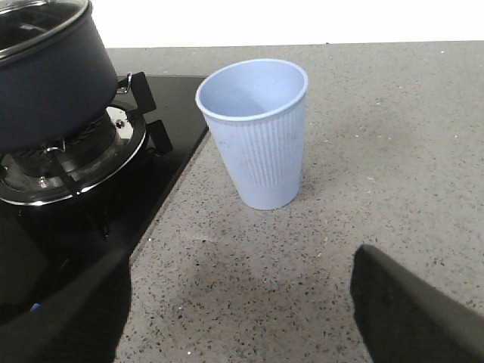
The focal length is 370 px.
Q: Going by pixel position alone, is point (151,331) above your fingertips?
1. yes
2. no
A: 2. no
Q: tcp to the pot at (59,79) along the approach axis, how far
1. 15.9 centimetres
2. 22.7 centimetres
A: 2. 22.7 centimetres
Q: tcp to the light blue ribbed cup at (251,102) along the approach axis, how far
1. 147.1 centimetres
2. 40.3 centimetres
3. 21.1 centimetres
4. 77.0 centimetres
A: 3. 21.1 centimetres
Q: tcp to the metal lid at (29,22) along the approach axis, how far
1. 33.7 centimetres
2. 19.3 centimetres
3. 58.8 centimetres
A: 1. 33.7 centimetres
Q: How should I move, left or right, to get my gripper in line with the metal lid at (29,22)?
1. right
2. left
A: 2. left
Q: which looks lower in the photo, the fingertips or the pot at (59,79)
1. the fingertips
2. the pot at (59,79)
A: 1. the fingertips
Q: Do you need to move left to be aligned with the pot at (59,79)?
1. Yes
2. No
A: 1. Yes
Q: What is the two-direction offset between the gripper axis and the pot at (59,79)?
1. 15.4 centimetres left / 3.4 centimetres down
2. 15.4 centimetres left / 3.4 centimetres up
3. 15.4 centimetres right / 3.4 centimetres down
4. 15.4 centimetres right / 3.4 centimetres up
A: 2. 15.4 centimetres left / 3.4 centimetres up
